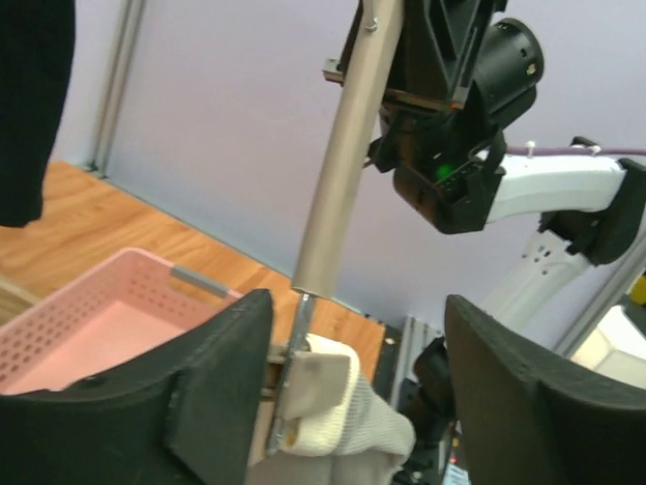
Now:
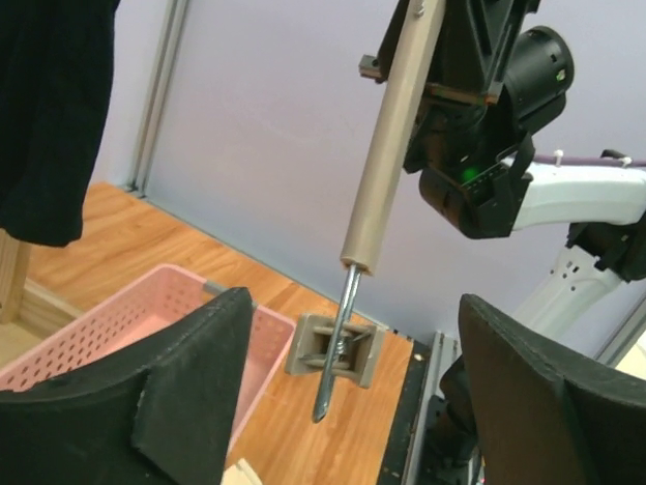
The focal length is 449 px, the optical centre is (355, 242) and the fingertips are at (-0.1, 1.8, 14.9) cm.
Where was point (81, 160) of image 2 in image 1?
[40, 134]
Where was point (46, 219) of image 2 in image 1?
[2, 197]
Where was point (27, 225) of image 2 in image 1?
out of view
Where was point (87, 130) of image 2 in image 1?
[46, 101]
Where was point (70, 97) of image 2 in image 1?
[27, 65]
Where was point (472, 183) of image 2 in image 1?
[445, 182]
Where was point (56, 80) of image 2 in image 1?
[9, 43]
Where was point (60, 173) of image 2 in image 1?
[15, 146]
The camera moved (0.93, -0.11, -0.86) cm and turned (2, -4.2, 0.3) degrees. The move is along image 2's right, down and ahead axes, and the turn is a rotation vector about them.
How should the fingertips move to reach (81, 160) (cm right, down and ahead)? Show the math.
In image 1: (40, 134)
Lens distortion: small
Without the rotation = (40, 134) rotated by (-2, 4.2, -0.3) degrees = (88, 157)
Disparity in x = 88 − 81 = 7 px, too small to triangulate
Depth ≈ 27.2 cm
Right of the camera ≈ -16.9 cm
Down from the camera ≈ -5.1 cm
From the fingertips = (right, down, depth) − fingertips = (-16.9, -5.1, 27.2) − (-0.1, 1.8, 14.9) = (-16.8, -6.9, 12.3) cm
Between the fingers? no
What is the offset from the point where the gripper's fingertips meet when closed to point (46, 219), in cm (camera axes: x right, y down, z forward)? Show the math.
In image 1: (2, 197)
Lens distortion: small
Without the rotation = (2, 197) rotated by (-2, 4.2, -0.3) degrees = (53, 216)
Disparity in x = 53 − 46 = 7 px, too small to triangulate
Depth ≈ 27.4 cm
Right of the camera ≈ -19.2 cm
Down from the camera ≈ -1.5 cm
From the fingertips = (right, down, depth) − fingertips = (-19.2, -1.5, 27.4) − (-0.1, 1.8, 14.9) = (-19.1, -3.3, 12.5) cm
Between the fingers? no
